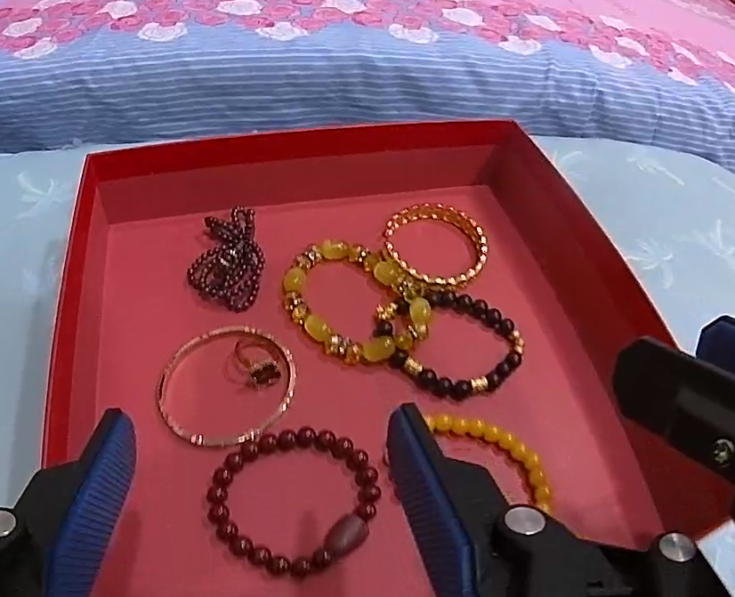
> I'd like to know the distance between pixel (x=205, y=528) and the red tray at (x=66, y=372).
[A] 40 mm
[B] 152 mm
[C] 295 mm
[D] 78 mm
[D]
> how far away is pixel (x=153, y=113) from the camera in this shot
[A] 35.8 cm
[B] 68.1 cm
[A]
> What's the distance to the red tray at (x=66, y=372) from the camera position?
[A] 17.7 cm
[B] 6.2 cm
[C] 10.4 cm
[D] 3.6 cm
[A]
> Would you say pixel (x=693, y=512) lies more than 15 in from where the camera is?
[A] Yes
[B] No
[B]
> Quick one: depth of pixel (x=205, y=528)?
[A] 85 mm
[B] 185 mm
[B]
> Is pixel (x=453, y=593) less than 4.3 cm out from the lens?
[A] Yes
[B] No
[B]
